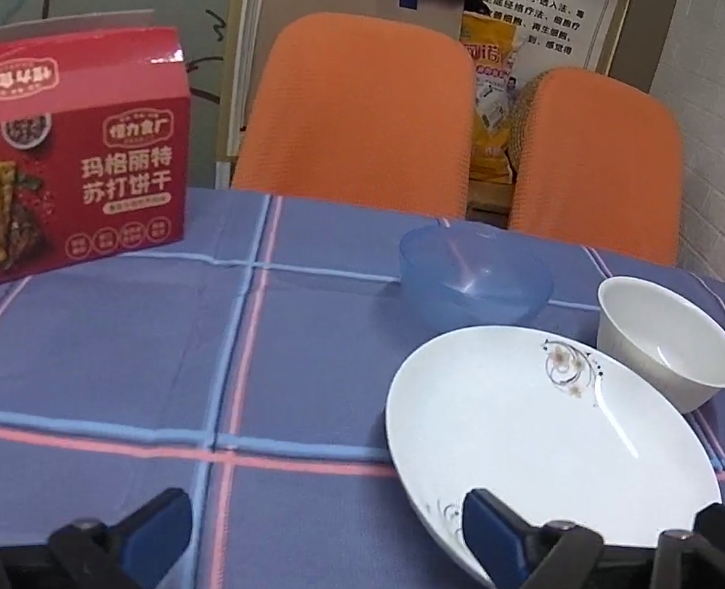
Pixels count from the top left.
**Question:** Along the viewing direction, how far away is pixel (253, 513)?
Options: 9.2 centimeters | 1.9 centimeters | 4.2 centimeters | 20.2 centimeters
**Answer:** 20.2 centimeters

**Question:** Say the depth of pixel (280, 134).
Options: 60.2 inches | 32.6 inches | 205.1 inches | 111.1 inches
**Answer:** 32.6 inches

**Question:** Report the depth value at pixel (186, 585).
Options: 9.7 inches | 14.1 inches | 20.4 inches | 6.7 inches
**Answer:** 6.7 inches

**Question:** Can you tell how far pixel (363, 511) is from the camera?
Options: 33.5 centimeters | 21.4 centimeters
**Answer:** 21.4 centimeters

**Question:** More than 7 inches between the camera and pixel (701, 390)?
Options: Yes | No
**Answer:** Yes

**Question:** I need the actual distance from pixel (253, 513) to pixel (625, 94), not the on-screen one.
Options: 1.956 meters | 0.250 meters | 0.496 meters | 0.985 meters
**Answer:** 0.985 meters

